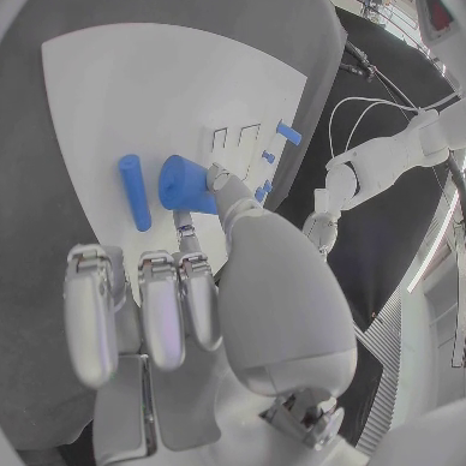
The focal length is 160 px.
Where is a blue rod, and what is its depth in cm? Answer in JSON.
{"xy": [135, 189], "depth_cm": 9.7}
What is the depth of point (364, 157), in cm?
29.5
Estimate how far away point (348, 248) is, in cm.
84.6
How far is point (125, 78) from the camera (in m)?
0.065
